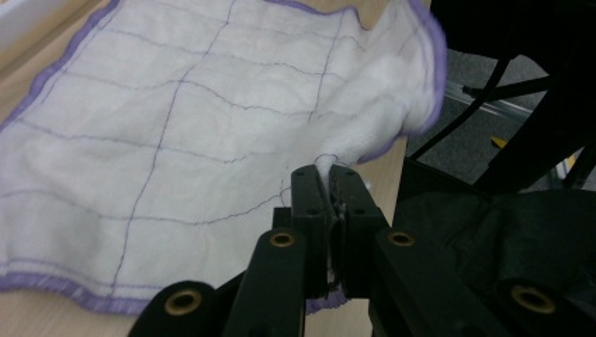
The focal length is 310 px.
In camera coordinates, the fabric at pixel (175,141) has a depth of 0.18 meters.
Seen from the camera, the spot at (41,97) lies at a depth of 0.18 meters.
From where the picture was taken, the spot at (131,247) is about 0.15 meters away.
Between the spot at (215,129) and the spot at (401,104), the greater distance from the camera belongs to the spot at (215,129).
